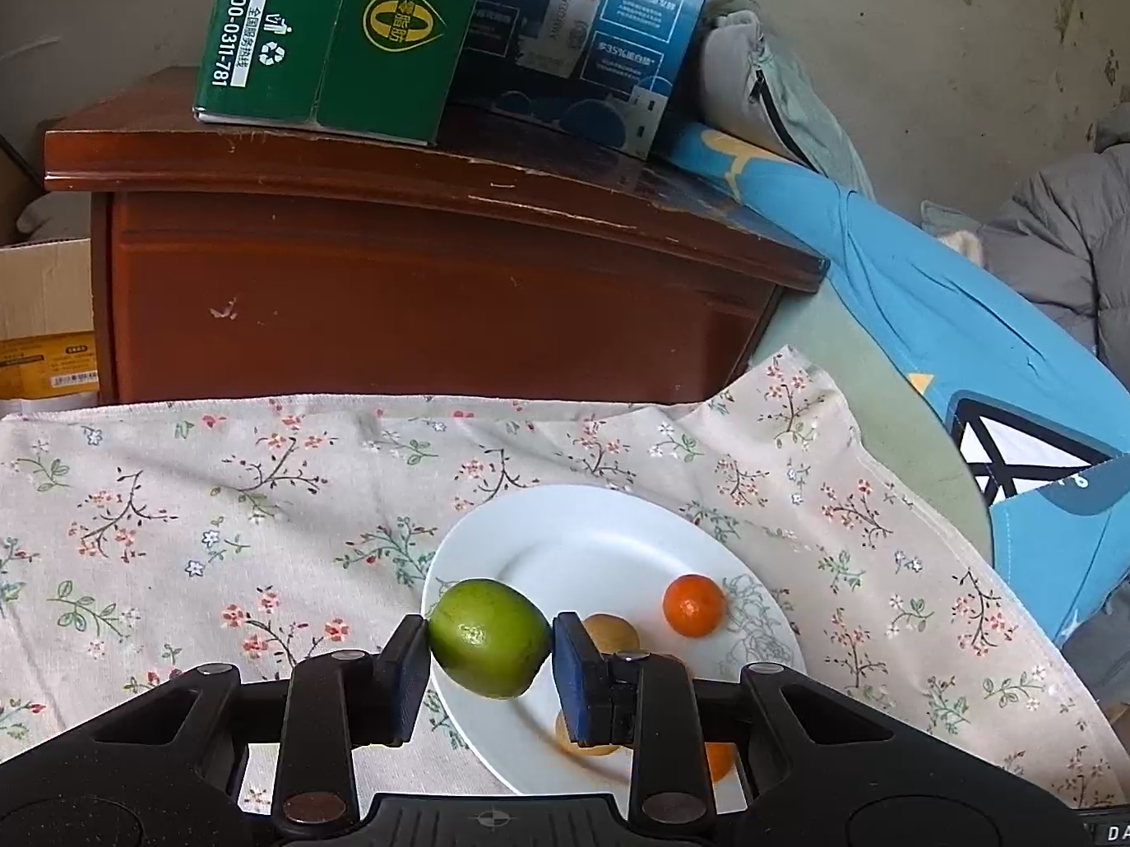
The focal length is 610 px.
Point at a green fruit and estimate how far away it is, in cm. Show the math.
Pixel: (492, 638)
Edges: (435, 605), (538, 668)
Apparent size = √((538 - 435)² + (668 - 605)²) = 121 px
Physical size ≈ 2.9 cm
Distance from the camera = focal length · physical size / apparent size = 610 · 2.9 / 121 = 14.6 cm
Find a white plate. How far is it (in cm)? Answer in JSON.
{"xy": [583, 549], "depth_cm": 32.4}
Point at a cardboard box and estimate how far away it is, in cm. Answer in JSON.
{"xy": [340, 15], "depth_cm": 19.8}
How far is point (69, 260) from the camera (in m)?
0.33
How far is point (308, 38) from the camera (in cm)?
20.2
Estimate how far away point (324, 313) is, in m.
0.31
